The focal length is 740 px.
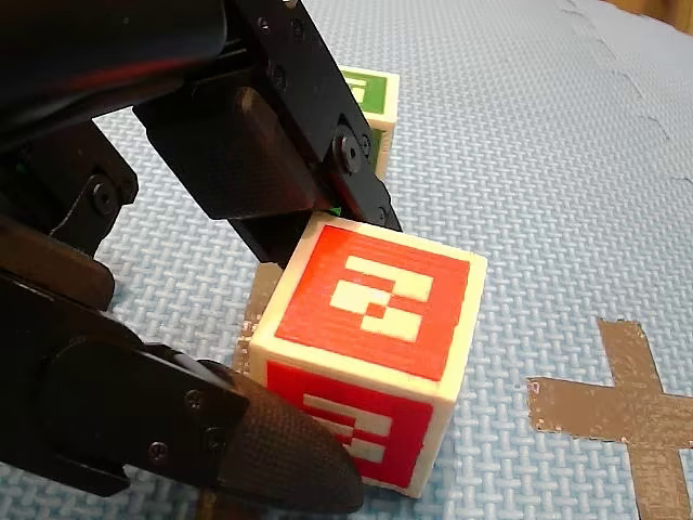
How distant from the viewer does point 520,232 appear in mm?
209

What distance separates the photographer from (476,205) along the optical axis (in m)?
0.22

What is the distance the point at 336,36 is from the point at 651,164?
153 millimetres

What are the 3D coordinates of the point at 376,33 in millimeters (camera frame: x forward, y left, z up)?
(324, -38, 122)

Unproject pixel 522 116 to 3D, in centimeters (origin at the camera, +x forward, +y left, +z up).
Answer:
(26.9, -8.9, 7.0)

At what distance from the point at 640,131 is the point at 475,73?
78 millimetres

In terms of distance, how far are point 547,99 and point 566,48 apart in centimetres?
7.8

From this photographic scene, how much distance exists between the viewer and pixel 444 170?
23.2 cm

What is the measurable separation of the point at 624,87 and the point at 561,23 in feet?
0.29

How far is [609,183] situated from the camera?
0.776ft

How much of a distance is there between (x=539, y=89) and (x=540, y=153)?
5.8 cm

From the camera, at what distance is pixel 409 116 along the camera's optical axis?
0.26 metres

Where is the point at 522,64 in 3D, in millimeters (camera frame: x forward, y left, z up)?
(312, -105, 107)

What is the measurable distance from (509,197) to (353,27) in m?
0.15

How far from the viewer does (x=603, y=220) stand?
0.717ft

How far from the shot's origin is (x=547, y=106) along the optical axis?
0.911ft

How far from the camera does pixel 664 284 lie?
7.68 inches

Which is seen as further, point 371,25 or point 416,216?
point 371,25

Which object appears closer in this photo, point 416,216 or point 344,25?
point 416,216

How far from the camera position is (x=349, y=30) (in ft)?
1.06
